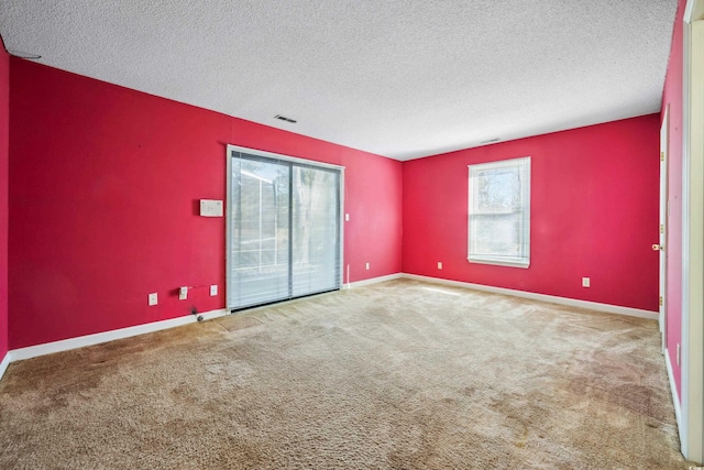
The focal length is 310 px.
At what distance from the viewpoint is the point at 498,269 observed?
16.2ft

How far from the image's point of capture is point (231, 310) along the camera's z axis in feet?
12.5

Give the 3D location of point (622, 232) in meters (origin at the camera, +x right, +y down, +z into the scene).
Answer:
(3.35, -0.03, 3.81)

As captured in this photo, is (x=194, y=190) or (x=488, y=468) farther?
(x=194, y=190)

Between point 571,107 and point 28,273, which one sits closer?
point 28,273

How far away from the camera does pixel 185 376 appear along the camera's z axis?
2.23 meters

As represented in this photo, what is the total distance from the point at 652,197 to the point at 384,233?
3.75 metres

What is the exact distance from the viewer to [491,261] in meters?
4.98

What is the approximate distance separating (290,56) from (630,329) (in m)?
4.28

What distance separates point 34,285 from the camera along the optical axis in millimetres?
2586

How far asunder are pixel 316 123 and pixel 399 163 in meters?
2.63

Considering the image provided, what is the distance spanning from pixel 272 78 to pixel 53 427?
2.89 m

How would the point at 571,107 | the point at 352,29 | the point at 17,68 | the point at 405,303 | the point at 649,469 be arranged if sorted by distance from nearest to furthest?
the point at 649,469
the point at 352,29
the point at 17,68
the point at 571,107
the point at 405,303

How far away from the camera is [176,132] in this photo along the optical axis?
3355 millimetres

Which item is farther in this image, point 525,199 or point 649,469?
point 525,199

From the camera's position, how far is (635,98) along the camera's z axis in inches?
126

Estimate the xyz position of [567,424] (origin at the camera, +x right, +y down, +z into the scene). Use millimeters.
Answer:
(1193, 1050, 1703)

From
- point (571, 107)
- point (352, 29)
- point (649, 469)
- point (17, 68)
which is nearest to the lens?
point (649, 469)

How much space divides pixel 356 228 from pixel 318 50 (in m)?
3.35

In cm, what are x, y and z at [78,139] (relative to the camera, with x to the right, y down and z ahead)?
(-247, -87, 278)

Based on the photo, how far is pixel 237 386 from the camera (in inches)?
82.7

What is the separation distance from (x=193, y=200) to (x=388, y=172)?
3679 millimetres

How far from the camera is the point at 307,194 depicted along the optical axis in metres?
4.64
